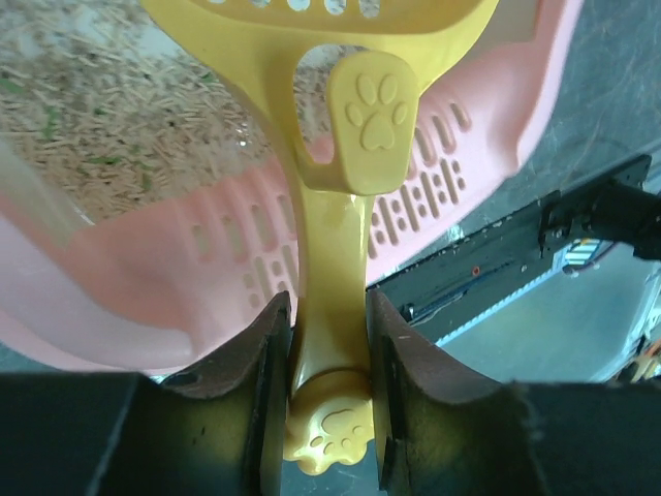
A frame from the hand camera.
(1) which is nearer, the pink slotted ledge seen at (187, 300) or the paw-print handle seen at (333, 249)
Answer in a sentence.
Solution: The nearer to the camera, of the pink slotted ledge seen at (187, 300) and the paw-print handle seen at (333, 249), is the paw-print handle.
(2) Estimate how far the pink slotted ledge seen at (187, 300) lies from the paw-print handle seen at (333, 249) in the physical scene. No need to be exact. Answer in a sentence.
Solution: The estimated distance from the pink slotted ledge seen at (187, 300) to the paw-print handle seen at (333, 249) is 3 in.
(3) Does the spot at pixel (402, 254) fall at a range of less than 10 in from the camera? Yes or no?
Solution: Yes.
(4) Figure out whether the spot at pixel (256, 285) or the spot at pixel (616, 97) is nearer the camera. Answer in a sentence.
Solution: Measured from the camera, the closer of the spot at pixel (616, 97) and the spot at pixel (256, 285) is the spot at pixel (256, 285).
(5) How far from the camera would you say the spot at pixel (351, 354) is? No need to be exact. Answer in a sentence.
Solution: The spot at pixel (351, 354) lies at roughly 5 in from the camera.
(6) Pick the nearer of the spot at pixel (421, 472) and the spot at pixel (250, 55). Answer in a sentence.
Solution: Comparing the spot at pixel (421, 472) with the spot at pixel (250, 55), the nearer to the camera is the spot at pixel (421, 472).
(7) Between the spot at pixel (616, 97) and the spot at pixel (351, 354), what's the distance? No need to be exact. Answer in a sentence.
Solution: The vector from the spot at pixel (616, 97) to the spot at pixel (351, 354) has a length of 18 in.
